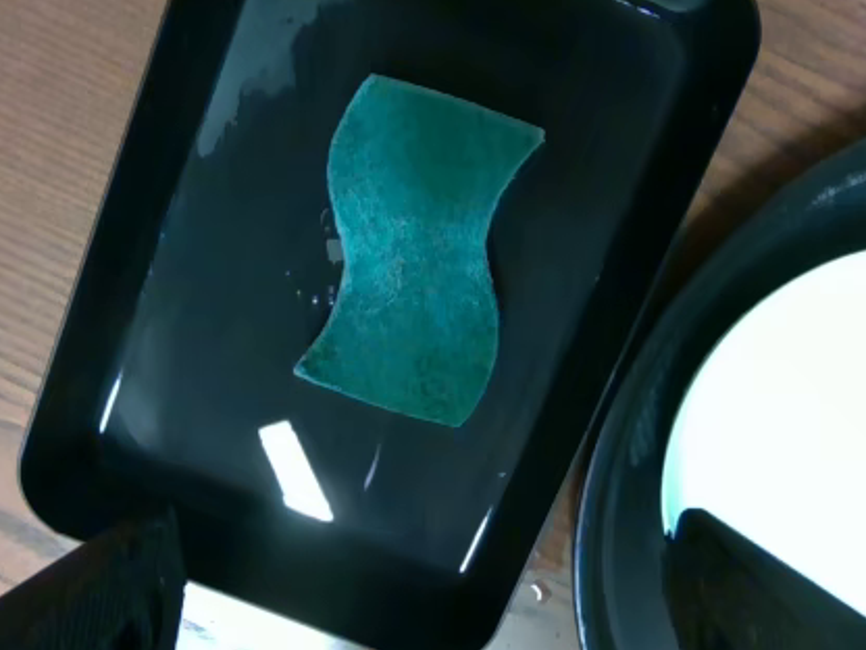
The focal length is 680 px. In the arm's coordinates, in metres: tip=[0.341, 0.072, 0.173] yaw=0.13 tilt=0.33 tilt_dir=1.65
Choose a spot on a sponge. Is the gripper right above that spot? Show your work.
Sponge: pixel (427, 153)
Spot straight below the gripper: (415, 344)
Offset right in the image ≈ 0.004 m
Offset up in the image ≈ 0.068 m
Image right, in the arm's axes = (cos(yaw), sin(yaw)) = (cos(0.13), sin(0.13)) = (0.992, 0.130)
Image up, in the arm's axes = (-sin(yaw), cos(yaw)) = (-0.130, 0.992)
Move = offset right × image right + offset up × image up = 0.004 × (0.992, 0.130) + 0.068 × (-0.130, 0.992) = (-0.005, 0.068) m
New position = tip + move = (0.341, 0.072) + (-0.005, 0.068) = (0.336, 0.140) m
Length of the move = √((-0.005)² + 0.068²) = 0.068 m
Lined up (within 0.02 m)? 0.068 ≥ 0.02, so no
